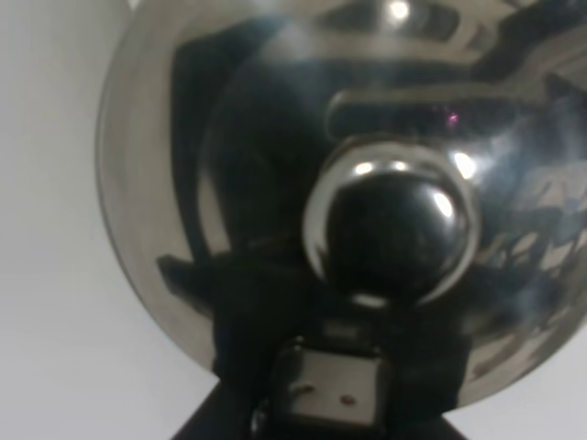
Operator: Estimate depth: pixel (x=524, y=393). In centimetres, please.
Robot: approx. 25.2 centimetres
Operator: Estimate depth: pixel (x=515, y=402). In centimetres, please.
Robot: approx. 26.0 centimetres
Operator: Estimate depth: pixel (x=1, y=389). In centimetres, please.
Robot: approx. 28.5 centimetres
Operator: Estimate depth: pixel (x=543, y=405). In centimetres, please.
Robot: approx. 25.2 centimetres
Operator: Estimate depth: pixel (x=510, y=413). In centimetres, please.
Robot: approx. 26.6 centimetres
